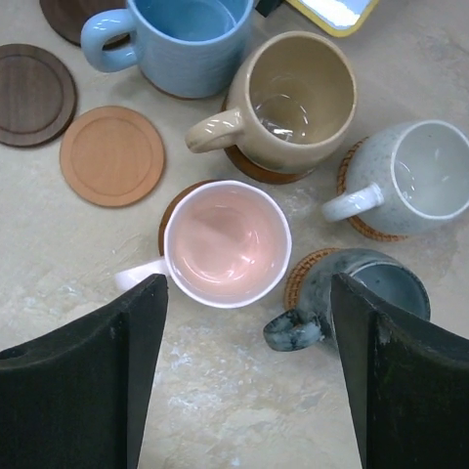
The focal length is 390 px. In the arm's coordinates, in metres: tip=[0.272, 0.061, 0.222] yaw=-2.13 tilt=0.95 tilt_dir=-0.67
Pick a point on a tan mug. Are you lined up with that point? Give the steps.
Tan mug: pixel (291, 95)
Going straight down, the gripper lands at: (216, 266)
Offset right in the picture ≈ 0.064 m
Offset up in the picture ≈ 0.152 m
Picture right, in the arm's axes = (cos(yaw), sin(yaw)) = (cos(-2.13), sin(-2.13)) = (-0.531, -0.848)
Picture up, in the arm's axes = (-sin(yaw), cos(yaw)) = (0.848, -0.531)
Move = offset right × picture right + offset up × picture up = 0.064 × (-0.531, -0.848) + 0.152 × (0.848, -0.531) = (0.095, -0.135) m
Goal = tip + move = (0.272, 0.061) + (0.095, -0.135) = (0.367, -0.074) m
Length of the move = √(0.095² + (-0.135)²) = 0.165 m
Lined up (within 0.02 m)? 0.165 ≥ 0.02, so no
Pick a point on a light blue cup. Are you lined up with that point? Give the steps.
Light blue cup: pixel (188, 46)
Going straight down, the gripper lands at: (216, 266)
Offset right in the picture ≈ -0.026 m
Offset up in the picture ≈ 0.157 m
Picture right, in the arm's axes = (cos(yaw), sin(yaw)) = (cos(-2.13), sin(-2.13)) = (-0.531, -0.848)
Picture up, in the arm's axes = (-sin(yaw), cos(yaw)) = (0.848, -0.531)
Move = offset right × picture right + offset up × picture up = -0.026 × (-0.531, -0.848) + 0.157 × (0.848, -0.531) = (0.147, -0.061) m
Goal = tip + move = (0.272, 0.061) + (0.147, -0.061) = (0.419, 0.000) m
Length of the move = √(0.147² + (-0.061)²) = 0.159 m
Lined up (within 0.02 m)? 0.159 ≥ 0.02, so no
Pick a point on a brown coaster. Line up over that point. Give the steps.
Brown coaster: pixel (21, 97)
Going straight down, the gripper lands at: (216, 266)
Offset right in the picture ≈ -0.169 m
Offset up in the picture ≈ 0.148 m
Picture right, in the arm's axes = (cos(yaw), sin(yaw)) = (cos(-2.13), sin(-2.13)) = (-0.531, -0.848)
Picture up, in the arm's axes = (-sin(yaw), cos(yaw)) = (0.848, -0.531)
Move = offset right × picture right + offset up × picture up = -0.169 × (-0.531, -0.848) + 0.148 × (0.848, -0.531) = (0.215, 0.065) m
Goal = tip + move = (0.272, 0.061) + (0.215, 0.065) = (0.487, 0.126) m
Length of the move = √(0.215² + 0.065²) = 0.225 m
Lined up already (within 0.02 m)? 0.225 ≥ 0.02, so no
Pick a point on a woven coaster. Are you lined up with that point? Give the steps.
Woven coaster: pixel (294, 278)
Going straight down, the gripper lands at: (216, 266)
Offset right in the picture ≈ 0.073 m
Offset up in the picture ≈ -0.012 m
Picture right, in the arm's axes = (cos(yaw), sin(yaw)) = (cos(-2.13), sin(-2.13)) = (-0.531, -0.848)
Picture up, in the arm's axes = (-sin(yaw), cos(yaw)) = (0.848, -0.531)
Move = offset right × picture right + offset up × picture up = 0.073 × (-0.531, -0.848) + (-0.012) × (0.848, -0.531) = (-0.049, -0.056) m
Goal = tip + move = (0.272, 0.061) + (-0.049, -0.056) = (0.223, 0.005) m
Length of the move = √((-0.049)² + (-0.056)²) = 0.074 m
Lined up (within 0.02 m)? 0.074 ≥ 0.02, so no
